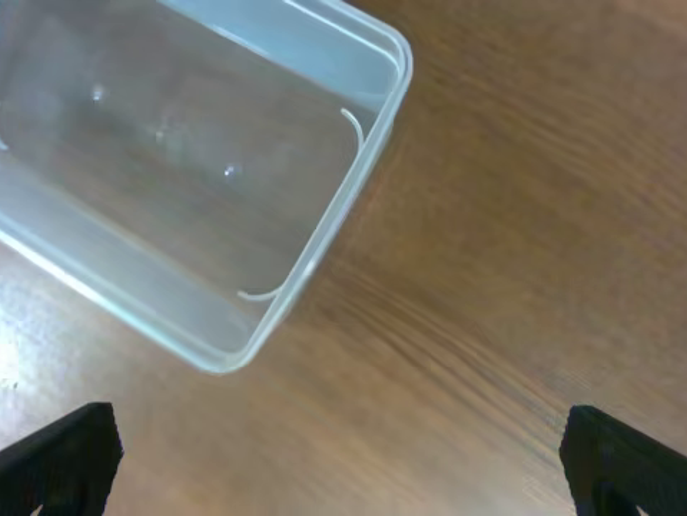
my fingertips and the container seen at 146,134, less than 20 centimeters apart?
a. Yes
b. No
b.
